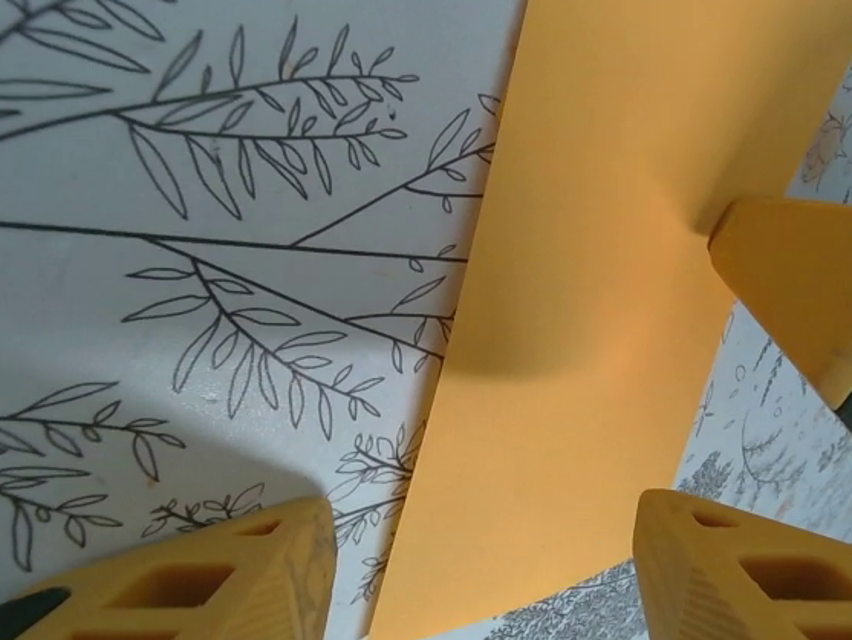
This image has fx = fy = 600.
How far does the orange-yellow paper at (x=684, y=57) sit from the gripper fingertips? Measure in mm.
84 millimetres
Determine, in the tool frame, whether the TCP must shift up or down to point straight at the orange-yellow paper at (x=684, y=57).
up
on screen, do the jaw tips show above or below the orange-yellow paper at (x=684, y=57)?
below
